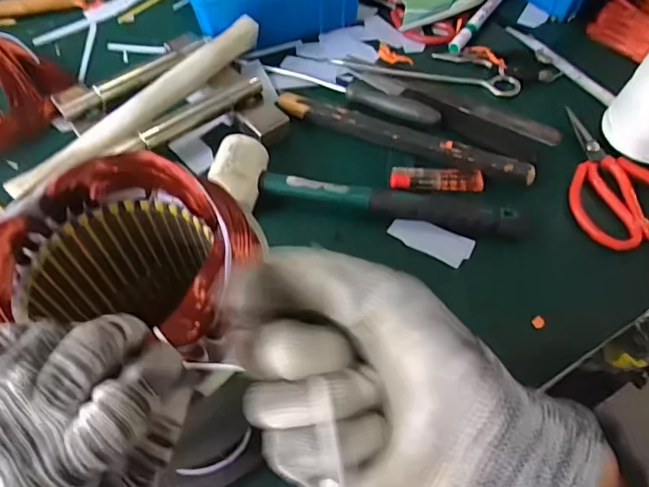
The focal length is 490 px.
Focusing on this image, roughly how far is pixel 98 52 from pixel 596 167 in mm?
581

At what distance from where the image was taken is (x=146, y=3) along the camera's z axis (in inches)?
25.85

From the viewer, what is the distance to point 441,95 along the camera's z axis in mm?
531

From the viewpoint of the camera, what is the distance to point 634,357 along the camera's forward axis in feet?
2.599

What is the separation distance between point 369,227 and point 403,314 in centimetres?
28.2

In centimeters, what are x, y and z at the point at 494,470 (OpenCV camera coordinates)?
(5.7, 7.6, 16.5)

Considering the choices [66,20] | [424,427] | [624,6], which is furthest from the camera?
[66,20]

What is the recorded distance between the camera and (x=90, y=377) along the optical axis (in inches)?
7.26

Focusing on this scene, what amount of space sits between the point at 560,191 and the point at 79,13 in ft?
2.074

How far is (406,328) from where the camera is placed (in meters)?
0.168

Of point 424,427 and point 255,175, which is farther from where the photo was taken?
point 255,175

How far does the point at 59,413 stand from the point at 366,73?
1.595 feet

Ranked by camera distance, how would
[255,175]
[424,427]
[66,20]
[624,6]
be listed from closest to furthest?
[424,427] → [255,175] → [624,6] → [66,20]

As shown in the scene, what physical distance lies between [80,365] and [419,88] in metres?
0.459

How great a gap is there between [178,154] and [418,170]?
0.244 m

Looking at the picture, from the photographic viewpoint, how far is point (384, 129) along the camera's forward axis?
489 mm

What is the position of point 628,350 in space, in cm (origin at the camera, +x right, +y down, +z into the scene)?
(49.4, 17.4, 79.5)

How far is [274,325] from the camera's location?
7.19 inches

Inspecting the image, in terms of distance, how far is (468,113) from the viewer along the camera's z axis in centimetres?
51.7

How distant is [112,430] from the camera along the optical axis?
0.170m

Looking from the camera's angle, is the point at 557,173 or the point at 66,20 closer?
the point at 557,173

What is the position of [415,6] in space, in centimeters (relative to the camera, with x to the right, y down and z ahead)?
(10.9, -28.3, 58.4)

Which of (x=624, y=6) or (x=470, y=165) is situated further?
(x=624, y=6)
